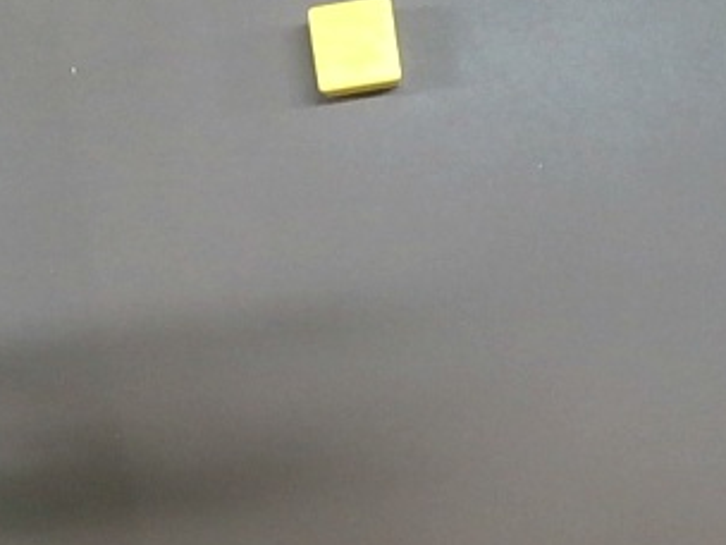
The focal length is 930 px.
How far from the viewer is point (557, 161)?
0.607 metres

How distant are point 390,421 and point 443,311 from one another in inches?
3.32

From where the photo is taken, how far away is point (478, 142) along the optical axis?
1.993 feet

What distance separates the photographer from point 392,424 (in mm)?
632

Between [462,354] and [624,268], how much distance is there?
12.1 centimetres

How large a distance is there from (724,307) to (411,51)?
0.266 metres

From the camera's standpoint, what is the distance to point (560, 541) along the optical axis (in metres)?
0.637

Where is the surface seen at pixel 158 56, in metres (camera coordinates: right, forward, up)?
(-0.133, 0.611, 0.140)

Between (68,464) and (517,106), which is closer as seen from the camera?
(517,106)

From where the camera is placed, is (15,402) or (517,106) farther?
(15,402)

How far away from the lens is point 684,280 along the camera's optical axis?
61.2 cm

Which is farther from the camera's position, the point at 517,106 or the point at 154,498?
the point at 154,498

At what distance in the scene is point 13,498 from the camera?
0.651 meters

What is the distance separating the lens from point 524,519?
25.03 inches

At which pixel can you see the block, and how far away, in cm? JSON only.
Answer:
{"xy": [357, 46], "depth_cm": 56.3}

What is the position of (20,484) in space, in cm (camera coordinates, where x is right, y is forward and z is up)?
(-24.5, 65.0, -15.1)

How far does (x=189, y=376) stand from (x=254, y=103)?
0.620ft

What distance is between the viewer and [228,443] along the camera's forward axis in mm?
639
